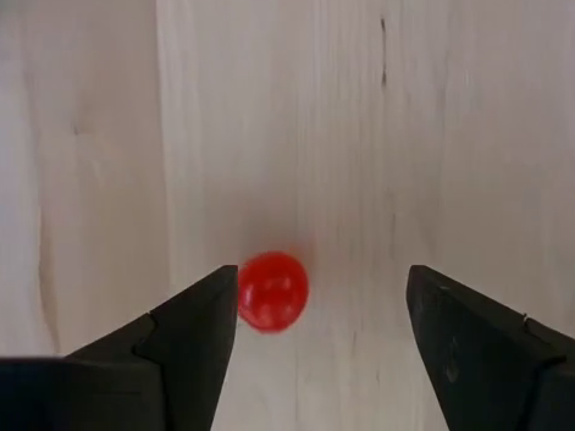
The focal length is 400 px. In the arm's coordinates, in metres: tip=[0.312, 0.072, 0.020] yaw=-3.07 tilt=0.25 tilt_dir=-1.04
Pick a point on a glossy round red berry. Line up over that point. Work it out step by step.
Glossy round red berry: at (271, 291)
Going straight down, the gripper lands at: (329, 264)
Gap right in the image: about -0.017 m
Gap up in the image: about -0.005 m
Image right, in the arm's axes = (cos(yaw), sin(yaw)) = (cos(-3.07), sin(-3.07)) = (-0.997, -0.072)
Image up, in the arm's axes = (-sin(yaw), cos(yaw)) = (0.072, -0.997)
Move = gap right * image right + gap up * image up = -0.017 * (-0.997, -0.072) + (-0.005) * (0.072, -0.997) = (0.017, 0.006) m
Goal = tip + move = (0.312, 0.072) + (0.017, 0.006) = (0.329, 0.078) m
Distance to move = sqrt(0.017^2 + 0.006^2) = 0.018 m
Lined up before moving (within 0.02 m)? 0.018 < 0.02, so yes
